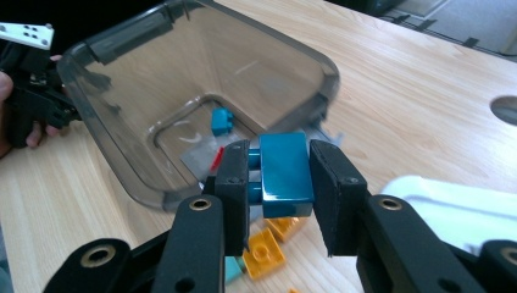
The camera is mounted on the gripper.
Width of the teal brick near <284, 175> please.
Roughly 1.8 centimetres.

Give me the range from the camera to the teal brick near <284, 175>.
Roughly 9.5 centimetres.

